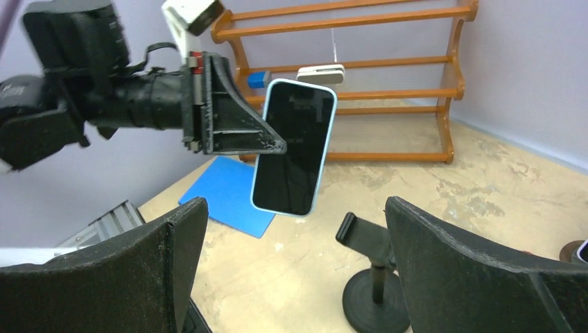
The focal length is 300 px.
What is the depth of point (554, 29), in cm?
50.6
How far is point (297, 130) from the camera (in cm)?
32.8
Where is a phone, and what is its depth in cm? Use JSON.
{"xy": [301, 102], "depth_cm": 32.4}
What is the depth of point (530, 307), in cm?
5.8
